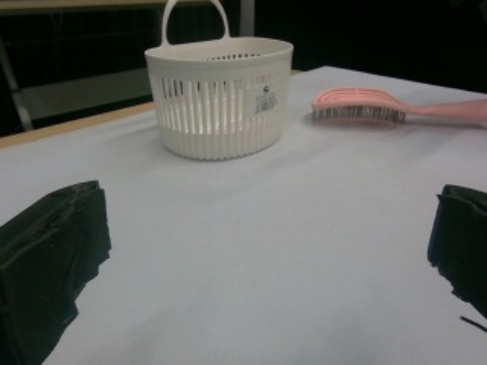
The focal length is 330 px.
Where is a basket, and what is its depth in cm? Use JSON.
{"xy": [218, 95], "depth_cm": 30.5}
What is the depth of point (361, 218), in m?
0.26
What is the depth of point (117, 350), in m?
0.17
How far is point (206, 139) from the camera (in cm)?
32.7
